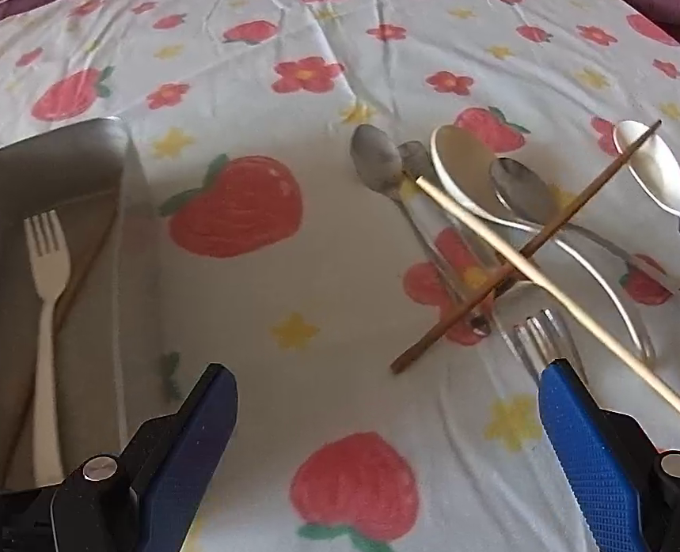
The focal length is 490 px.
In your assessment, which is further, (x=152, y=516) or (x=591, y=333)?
(x=591, y=333)

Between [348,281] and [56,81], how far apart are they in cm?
35.3

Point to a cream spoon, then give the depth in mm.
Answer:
(470, 172), 250 mm

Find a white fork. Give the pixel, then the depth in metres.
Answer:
(47, 306), 0.221 metres

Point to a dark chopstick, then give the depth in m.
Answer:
(558, 221), 0.242 m

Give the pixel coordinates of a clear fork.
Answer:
[541,334]

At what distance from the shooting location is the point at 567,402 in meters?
0.098

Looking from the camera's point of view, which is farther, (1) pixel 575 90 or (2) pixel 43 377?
(1) pixel 575 90

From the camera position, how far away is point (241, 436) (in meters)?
0.194

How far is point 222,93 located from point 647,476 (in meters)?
0.348

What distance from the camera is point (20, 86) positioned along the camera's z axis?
1.234ft

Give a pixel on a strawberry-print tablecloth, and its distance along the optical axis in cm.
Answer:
(312, 535), 16.9 cm

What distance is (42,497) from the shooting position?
73 mm

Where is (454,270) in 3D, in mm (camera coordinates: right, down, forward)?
(57, -2, 239)

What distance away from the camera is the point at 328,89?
13.15 inches

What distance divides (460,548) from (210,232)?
0.648 feet

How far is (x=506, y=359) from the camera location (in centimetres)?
20.9

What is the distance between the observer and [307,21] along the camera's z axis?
0.405m

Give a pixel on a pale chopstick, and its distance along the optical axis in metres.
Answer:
(608, 341), 0.192 metres

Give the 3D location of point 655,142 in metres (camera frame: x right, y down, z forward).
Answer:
(0.178, -0.074, 0.227)

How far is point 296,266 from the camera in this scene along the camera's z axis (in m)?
0.244

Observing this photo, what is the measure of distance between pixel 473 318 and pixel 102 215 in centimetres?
21.7

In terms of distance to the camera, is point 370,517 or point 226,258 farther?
point 226,258
